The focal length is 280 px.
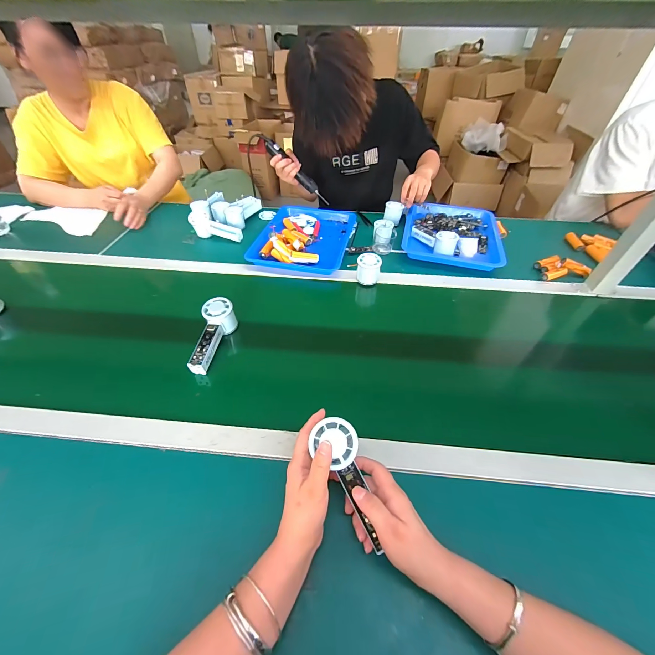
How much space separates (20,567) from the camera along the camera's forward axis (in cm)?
32.3

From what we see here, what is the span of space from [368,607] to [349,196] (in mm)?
1225

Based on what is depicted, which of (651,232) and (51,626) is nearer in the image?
(51,626)

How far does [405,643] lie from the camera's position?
0.290 metres

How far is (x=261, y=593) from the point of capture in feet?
0.894

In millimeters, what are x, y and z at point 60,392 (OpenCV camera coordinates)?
(-613, 148, 651)

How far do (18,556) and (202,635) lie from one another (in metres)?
0.257

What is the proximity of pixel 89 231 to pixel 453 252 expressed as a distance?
3.589ft

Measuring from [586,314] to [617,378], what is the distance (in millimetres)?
226

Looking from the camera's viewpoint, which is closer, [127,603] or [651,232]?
[127,603]

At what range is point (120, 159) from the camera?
1067mm

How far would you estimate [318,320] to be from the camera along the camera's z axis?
1.214 metres

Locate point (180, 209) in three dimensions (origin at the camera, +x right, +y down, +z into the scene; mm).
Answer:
(-479, -383, 924)

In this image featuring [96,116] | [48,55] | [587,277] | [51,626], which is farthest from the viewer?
[96,116]

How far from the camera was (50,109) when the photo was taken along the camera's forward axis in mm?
983

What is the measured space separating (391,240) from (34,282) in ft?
4.089

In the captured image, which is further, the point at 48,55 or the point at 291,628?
the point at 48,55

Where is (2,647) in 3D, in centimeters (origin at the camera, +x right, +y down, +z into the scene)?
(-32.4, 31.9, 28.3)

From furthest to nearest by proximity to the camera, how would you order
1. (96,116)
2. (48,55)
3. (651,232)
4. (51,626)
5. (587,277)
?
(96,116) > (48,55) > (587,277) > (651,232) > (51,626)

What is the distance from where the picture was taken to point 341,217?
957mm

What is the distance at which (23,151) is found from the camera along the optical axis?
38.73 inches

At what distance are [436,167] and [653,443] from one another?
3.328 feet

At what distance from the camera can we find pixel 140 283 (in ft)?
4.240
